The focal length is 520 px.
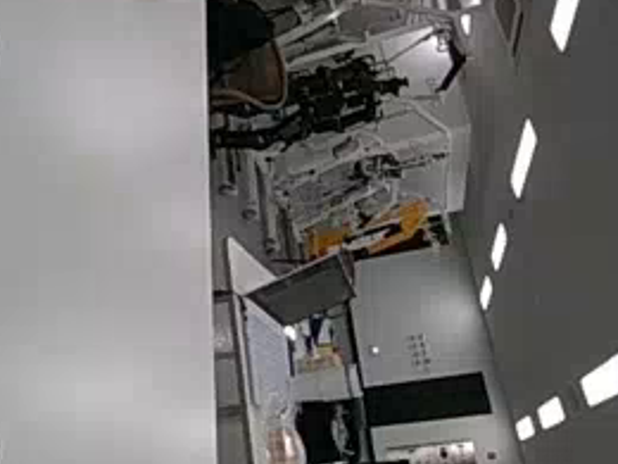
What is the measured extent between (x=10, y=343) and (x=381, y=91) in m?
3.23

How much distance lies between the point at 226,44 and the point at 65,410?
2058mm

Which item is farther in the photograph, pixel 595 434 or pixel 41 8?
pixel 595 434

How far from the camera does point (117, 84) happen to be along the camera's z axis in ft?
1.69

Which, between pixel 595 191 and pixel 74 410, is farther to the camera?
pixel 595 191

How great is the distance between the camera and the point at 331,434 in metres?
1.47

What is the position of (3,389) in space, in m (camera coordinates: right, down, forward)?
(-0.169, 0.087, 0.264)

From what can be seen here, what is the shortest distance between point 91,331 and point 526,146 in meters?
5.81

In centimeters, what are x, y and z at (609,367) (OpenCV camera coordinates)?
(257.5, 117.8, 475.1)

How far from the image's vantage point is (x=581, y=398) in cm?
557.2

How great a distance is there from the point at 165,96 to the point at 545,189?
17.659ft

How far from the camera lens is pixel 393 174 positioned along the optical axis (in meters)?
4.43

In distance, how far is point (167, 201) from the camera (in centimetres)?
57.9

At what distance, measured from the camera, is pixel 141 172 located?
0.53m

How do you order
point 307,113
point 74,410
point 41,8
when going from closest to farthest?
point 74,410
point 41,8
point 307,113

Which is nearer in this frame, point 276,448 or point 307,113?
point 276,448

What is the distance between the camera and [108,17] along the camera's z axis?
0.52 metres

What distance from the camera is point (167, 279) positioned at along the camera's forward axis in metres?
0.53

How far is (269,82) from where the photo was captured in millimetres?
2423

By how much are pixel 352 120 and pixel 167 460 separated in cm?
327.7

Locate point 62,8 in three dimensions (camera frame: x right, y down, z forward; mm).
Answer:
(-216, -197, 434)

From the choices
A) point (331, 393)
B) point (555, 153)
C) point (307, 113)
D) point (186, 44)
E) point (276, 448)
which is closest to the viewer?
point (186, 44)

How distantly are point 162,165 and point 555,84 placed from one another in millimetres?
4843
